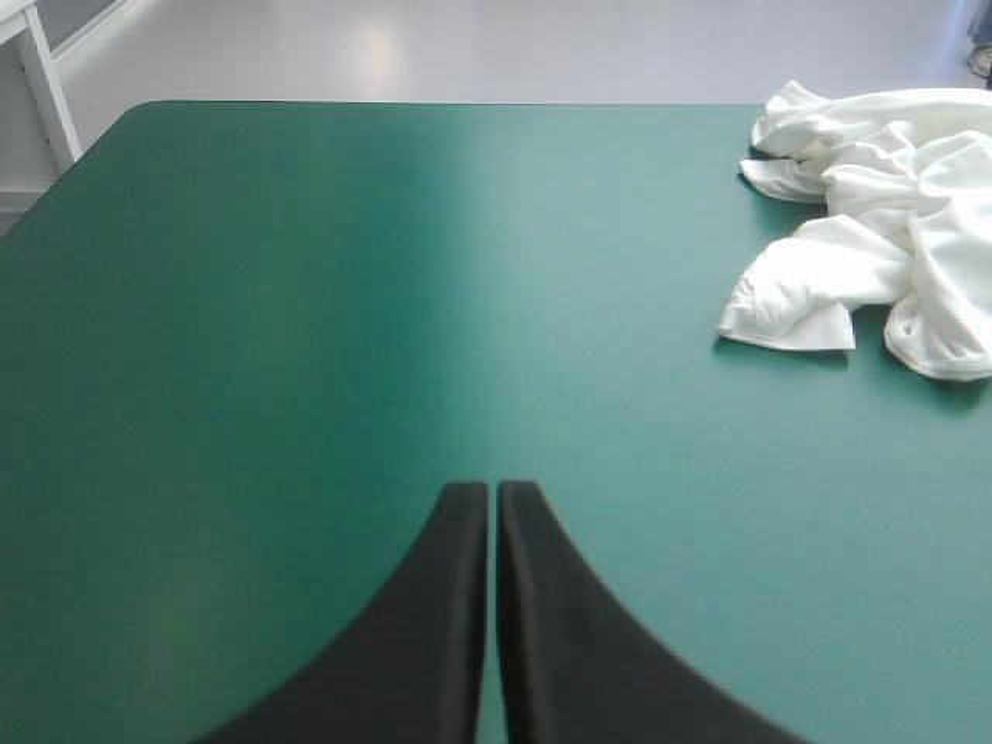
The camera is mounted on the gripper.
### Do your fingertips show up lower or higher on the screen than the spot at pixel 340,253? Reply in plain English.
The fingertips are lower in the image.

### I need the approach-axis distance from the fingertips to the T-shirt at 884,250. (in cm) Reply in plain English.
About 35 centimetres along the axis.

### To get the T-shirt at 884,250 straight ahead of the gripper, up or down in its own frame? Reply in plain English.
It's down.

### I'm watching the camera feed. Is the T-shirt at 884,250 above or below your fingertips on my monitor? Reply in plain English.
The T-shirt at 884,250 appears above the fingertips in the frame.

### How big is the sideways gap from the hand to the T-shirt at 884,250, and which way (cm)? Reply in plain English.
It's 24 centimetres to the right.

